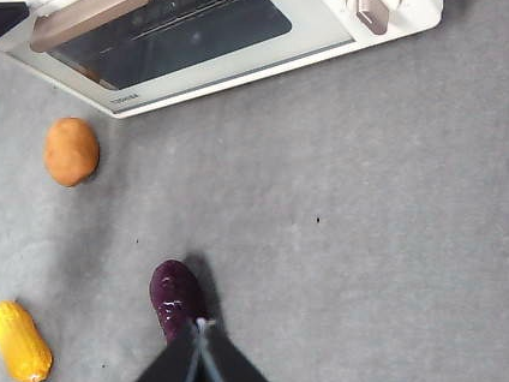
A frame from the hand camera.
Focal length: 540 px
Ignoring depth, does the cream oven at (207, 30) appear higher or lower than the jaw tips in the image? higher
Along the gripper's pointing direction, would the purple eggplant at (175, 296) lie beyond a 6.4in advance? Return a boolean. true
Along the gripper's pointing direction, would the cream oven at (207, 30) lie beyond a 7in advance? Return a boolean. true
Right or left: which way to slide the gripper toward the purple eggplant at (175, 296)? left
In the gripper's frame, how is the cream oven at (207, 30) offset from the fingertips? right by 0.1in, then up by 2.6in, then forward by 14.2in
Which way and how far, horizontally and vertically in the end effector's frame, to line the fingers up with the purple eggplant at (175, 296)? left by 1.0in, then down by 6.2in
